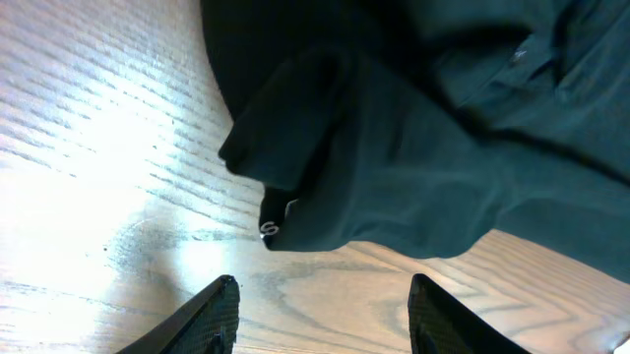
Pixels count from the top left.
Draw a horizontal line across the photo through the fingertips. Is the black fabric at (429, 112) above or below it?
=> above
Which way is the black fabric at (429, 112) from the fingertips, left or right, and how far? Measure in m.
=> 0.055 m right
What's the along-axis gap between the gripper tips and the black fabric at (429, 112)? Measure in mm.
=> 83 mm
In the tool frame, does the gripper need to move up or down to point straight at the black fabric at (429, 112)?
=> up
